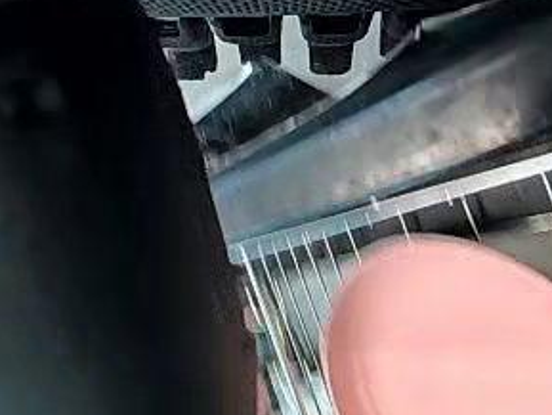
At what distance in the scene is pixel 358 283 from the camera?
35.9 centimetres

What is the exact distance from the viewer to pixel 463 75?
18.8 centimetres

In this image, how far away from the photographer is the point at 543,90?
6.75 inches

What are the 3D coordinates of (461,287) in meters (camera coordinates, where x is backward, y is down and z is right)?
(-0.300, 0.042, 0.097)

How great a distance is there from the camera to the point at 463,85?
189mm

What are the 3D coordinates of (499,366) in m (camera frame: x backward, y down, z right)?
(-0.304, 0.083, 0.118)

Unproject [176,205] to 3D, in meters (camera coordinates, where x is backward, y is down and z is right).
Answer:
(-0.061, 0.000, -0.011)

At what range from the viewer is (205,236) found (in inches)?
2.65

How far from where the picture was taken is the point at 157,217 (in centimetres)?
5.9

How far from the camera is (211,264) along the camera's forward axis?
6.8cm

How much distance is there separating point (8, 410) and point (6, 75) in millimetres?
31

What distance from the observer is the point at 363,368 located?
380mm

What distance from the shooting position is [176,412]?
62mm
